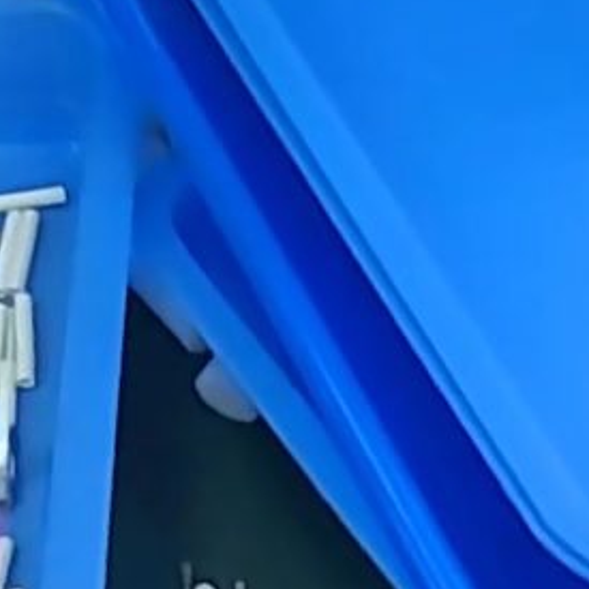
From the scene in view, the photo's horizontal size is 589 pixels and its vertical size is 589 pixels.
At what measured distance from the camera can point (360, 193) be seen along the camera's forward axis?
33.6 cm

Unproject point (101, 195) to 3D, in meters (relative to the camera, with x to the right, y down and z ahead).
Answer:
(-0.053, -0.027, 0.368)

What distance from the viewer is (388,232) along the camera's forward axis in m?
0.329

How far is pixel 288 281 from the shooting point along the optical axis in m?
0.330

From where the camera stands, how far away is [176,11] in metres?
0.397

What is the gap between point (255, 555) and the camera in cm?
35.6

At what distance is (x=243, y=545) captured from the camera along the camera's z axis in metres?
0.358

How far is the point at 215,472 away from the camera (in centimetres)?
37.2

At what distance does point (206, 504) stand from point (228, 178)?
0.092m

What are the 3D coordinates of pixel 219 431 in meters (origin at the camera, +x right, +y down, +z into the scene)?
(-0.022, 0.040, 0.378)

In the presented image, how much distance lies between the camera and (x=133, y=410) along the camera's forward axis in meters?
0.377

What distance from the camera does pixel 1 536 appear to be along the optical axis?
0.330 meters

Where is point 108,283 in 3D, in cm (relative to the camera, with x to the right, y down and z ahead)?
(-4.9, -0.3, 34.6)
